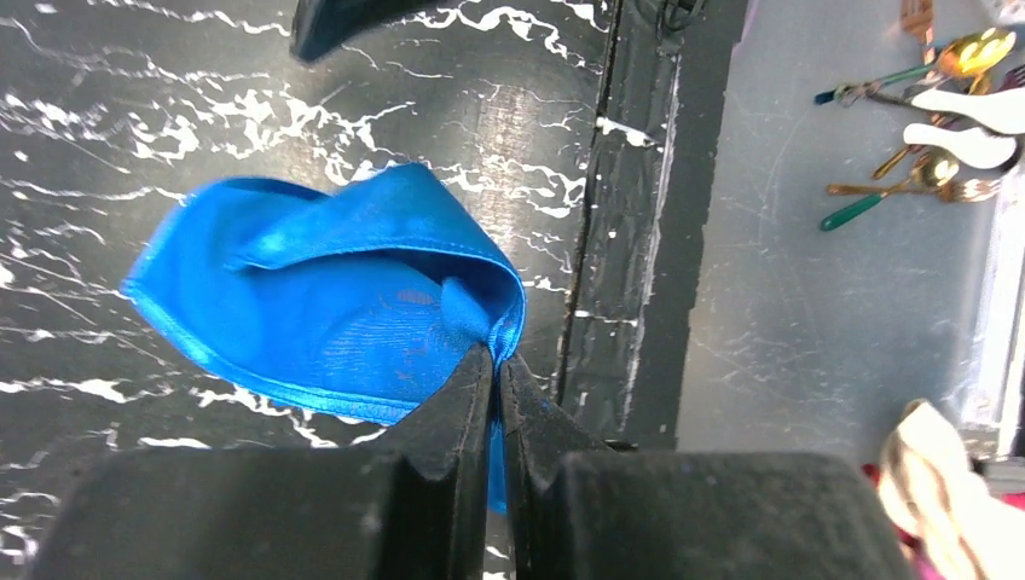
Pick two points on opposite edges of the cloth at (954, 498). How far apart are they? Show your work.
Actual size ~ 8.8 cm
Edges: (911, 534), (980, 478)
Size in the image = sqrt((980 - 911)**2 + (534 - 478)**2) = 89 px
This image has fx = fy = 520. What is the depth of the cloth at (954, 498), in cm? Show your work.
Distance = focal length * actual size / size in the image = 520 * 8.8 / 89 = 51.4 cm
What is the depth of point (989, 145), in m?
0.569
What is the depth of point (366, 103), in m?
0.412
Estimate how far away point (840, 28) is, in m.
0.529
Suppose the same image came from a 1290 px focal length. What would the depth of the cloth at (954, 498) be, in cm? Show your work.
Distance = focal length * actual size / size in the image = 1290 * 8.8 / 89 = 127.6 cm
